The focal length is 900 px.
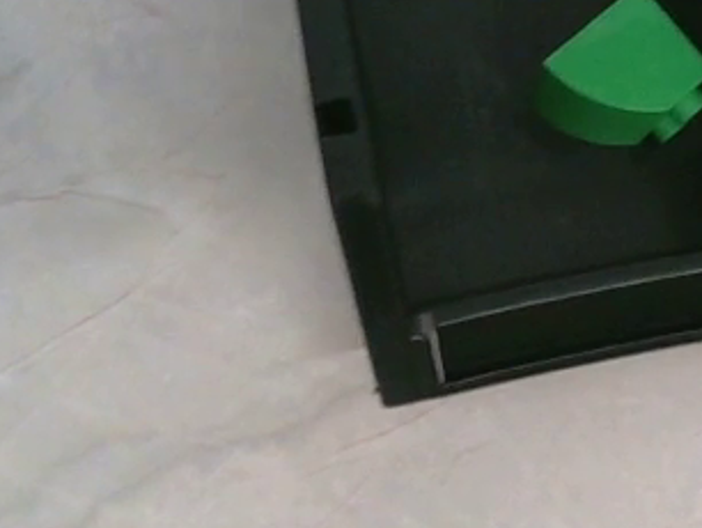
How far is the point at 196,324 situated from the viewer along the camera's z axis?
0.25 metres

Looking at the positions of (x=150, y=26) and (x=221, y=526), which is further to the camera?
(x=150, y=26)

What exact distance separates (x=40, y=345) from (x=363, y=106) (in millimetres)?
126

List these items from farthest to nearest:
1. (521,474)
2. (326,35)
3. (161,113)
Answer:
(161,113)
(521,474)
(326,35)

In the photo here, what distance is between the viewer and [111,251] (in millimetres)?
253

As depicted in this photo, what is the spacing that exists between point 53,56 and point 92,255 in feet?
0.18

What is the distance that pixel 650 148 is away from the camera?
0.24 m

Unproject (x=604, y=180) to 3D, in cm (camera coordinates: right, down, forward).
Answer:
(7.0, -2.3, 24.5)

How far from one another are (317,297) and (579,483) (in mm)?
87

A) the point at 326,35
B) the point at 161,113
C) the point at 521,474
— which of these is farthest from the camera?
the point at 161,113

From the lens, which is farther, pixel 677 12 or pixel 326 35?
pixel 677 12

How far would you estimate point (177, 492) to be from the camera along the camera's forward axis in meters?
0.24

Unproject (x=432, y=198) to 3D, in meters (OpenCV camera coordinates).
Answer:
(0.023, -0.018, 0.247)

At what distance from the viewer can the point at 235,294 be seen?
0.25 meters

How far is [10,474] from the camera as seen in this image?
0.807ft

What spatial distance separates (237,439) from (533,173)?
0.354ft

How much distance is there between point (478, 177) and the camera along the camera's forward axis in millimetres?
248

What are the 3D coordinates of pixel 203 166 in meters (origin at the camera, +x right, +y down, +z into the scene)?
(-0.039, -0.026, 0.255)

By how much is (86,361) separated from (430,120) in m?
0.11

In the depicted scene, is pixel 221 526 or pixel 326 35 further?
pixel 221 526

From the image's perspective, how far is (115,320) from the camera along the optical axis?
250 millimetres

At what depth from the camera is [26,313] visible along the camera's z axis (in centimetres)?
25.2

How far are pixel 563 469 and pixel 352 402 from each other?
0.06 meters
